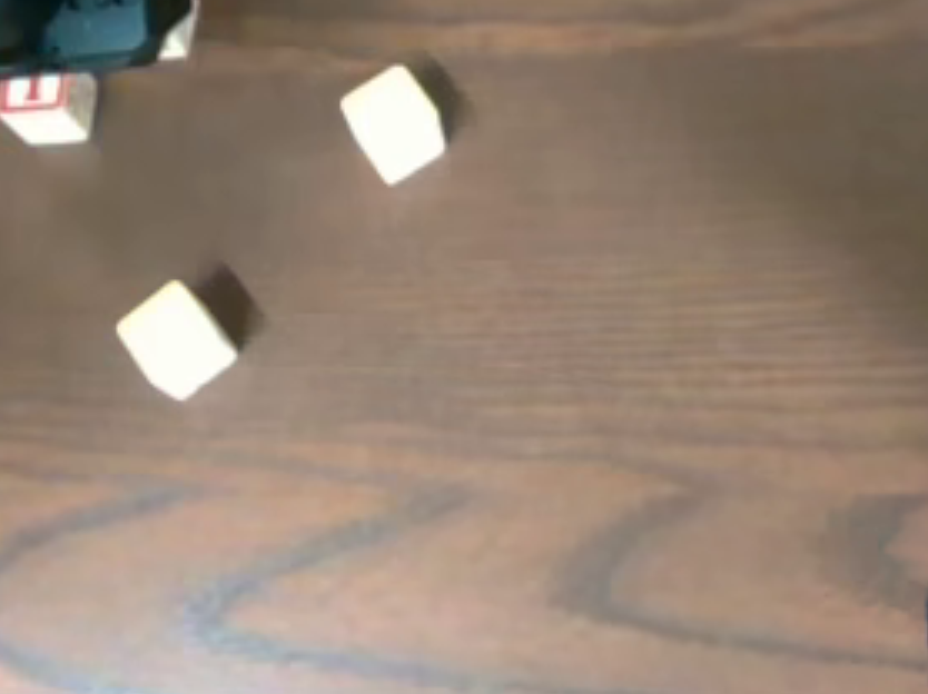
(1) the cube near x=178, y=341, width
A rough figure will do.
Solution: About 3 centimetres
